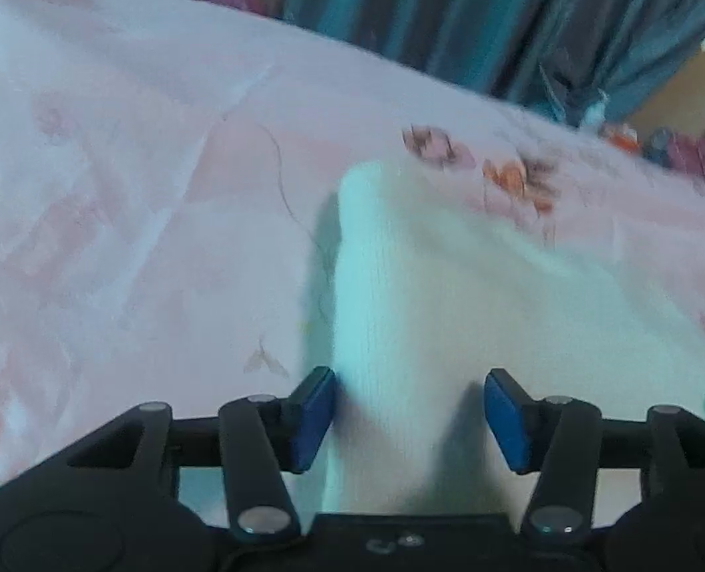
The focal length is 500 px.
How far does the camera sit from the pink floral bedsheet at [92, 183]? [inches]
Write "NOT_FOUND" for anything that's not in the picture.
9.0
How far away from the viewer does the surface at [106, 318] sit? [inches]
7.4
Compute the depth of the surface at [56, 24] in camera coordinates. [inches]
11.5
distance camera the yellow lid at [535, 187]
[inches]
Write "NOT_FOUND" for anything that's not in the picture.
NOT_FOUND
